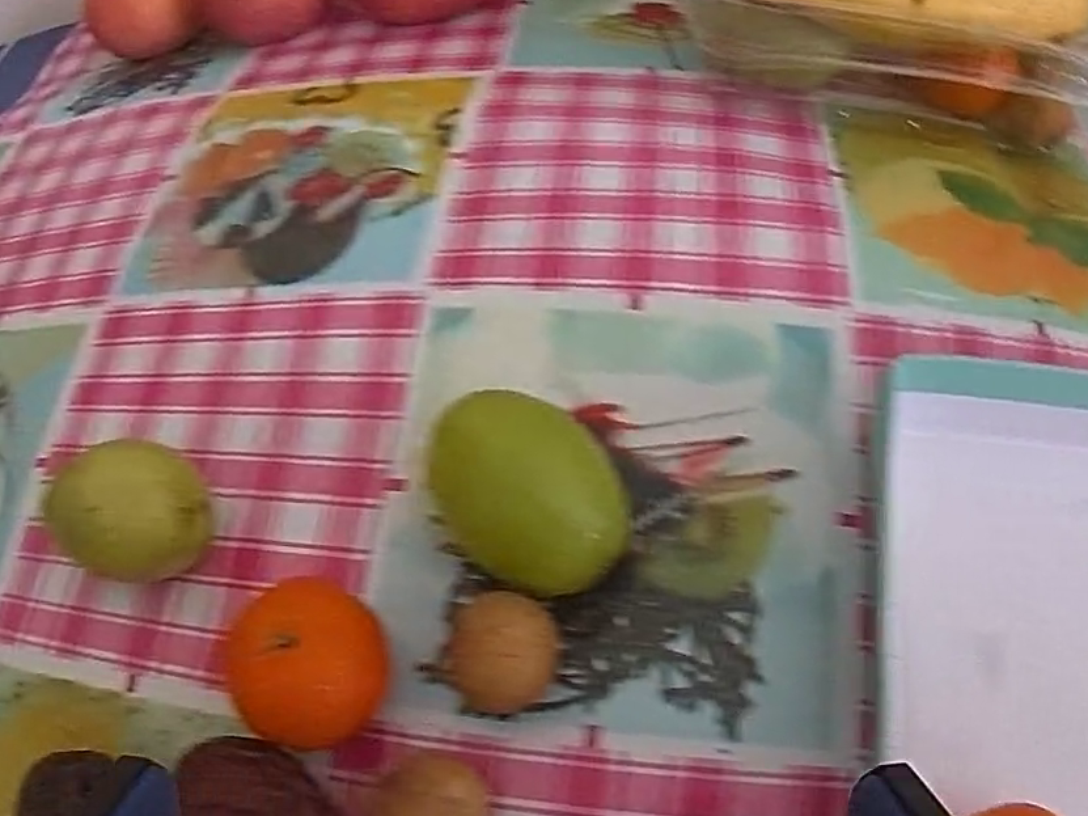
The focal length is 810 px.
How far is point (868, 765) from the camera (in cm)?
16.2
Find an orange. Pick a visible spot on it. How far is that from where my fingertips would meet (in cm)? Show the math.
Where the fingertips would meet: pixel (504, 738), depth: about 13.1 cm
Orange: pixel (307, 660), depth: about 16.2 cm
Ahead = object depth - fingertip depth = 16.2 - 13.1 = 3.1 cm
Right of the fingertips: about -4.1 cm
Down from the fingertips: about -0.7 cm
Distance = sqrt(ahead^2 + right^2 + down^2) = sqrt(3.1^2 + (-4.1)^2 + (-0.7)^2) = 5.2 cm
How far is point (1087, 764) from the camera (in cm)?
14.8
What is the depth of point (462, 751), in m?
0.179
